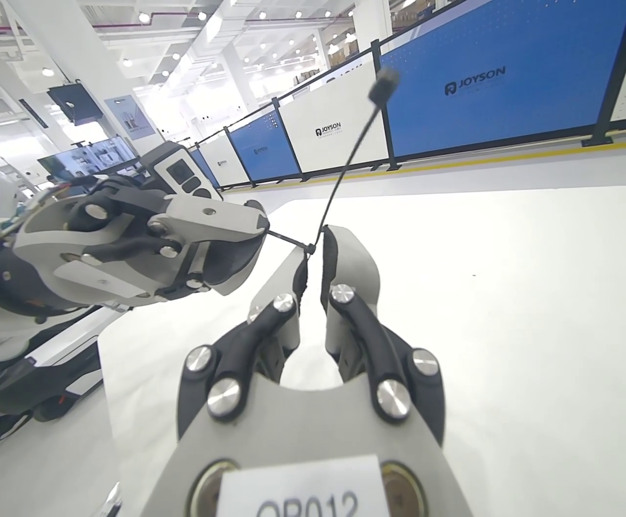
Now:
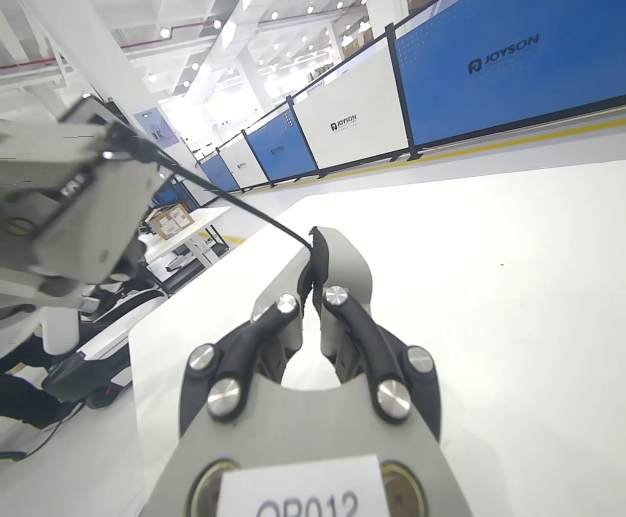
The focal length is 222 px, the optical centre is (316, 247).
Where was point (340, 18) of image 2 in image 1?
[327, 27]
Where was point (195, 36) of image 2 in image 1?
[177, 25]
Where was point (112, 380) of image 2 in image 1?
[68, 388]
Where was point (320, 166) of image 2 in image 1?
[303, 170]
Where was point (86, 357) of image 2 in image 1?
[37, 364]
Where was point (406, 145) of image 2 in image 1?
[386, 155]
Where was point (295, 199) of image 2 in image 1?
[277, 201]
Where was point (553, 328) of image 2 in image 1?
[519, 330]
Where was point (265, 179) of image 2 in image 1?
[246, 179]
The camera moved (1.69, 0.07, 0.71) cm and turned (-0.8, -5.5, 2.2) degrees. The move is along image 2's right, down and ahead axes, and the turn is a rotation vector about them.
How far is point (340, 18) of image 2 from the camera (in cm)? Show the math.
Same point in image 1: (327, 27)
Lens distortion: small
With the camera's turn undone = (327, 27) rotated by (0.8, 5.5, -2.2) degrees = (340, 18)
Shift in x = 340 - 340 = 0 px, too small to triangulate
Depth ≈ 490.6 cm
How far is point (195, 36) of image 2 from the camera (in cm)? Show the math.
Same point in image 1: (177, 25)
Lens distortion: small
With the camera's turn undone = (177, 25) rotated by (0.8, 5.5, -2.2) degrees = (196, 36)
Shift in x = 196 - 195 = 1 px, too small to triangulate
Depth ≈ 470.5 cm
